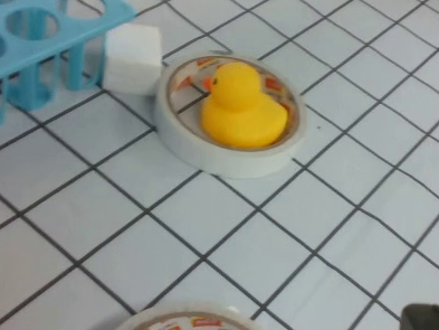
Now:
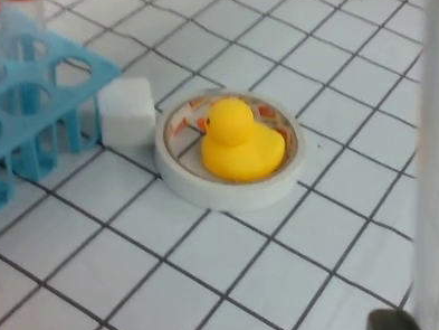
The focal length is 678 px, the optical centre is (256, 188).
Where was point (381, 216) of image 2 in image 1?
[370, 206]
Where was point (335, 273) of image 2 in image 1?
[317, 254]
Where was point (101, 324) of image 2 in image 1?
[74, 265]
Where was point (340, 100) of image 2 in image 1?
[346, 86]
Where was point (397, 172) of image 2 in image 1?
[391, 166]
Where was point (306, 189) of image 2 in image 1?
[300, 167]
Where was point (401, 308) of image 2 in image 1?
[377, 298]
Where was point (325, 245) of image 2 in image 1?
[311, 225]
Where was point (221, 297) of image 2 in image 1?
[200, 258]
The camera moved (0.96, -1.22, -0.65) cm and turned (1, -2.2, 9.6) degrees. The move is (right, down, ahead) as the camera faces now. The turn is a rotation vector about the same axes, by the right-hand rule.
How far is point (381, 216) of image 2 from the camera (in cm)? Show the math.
Same point in image 1: (370, 206)
Lens distortion: small
With the camera's turn undone = (370, 206) rotated by (-1, 2.2, -9.6) degrees = (399, 196)
Shift in y = 196 - 216 = -20 px
Pixels from centre = 196 - 188 = 8 px
Depth = (focal length · move down - pixels from centre · move ahead) / shift = (678 · (-1.22) - 8 · (-0.65)) / (-20) = (-827.16 - (-5.2)) / (-20) = -821.96 / (-20) = 41.1 cm
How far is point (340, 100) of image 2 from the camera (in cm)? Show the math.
Same point in image 1: (346, 86)
Lens distortion: small
With the camera's turn undone = (346, 86) rotated by (-1, 2.2, -9.6) degrees = (355, 82)
Shift in y = 82 - 100 = -18 px
Pixels from centre = 82 - 188 = -106 px
Depth = (focal length · move down - pixels from centre · move ahead) / shift = (678 · (-1.22) - (-106) · (-0.65)) / (-18) = (-827.16 - 68.9) / (-18) = -896.06 / (-18) = 49.8 cm
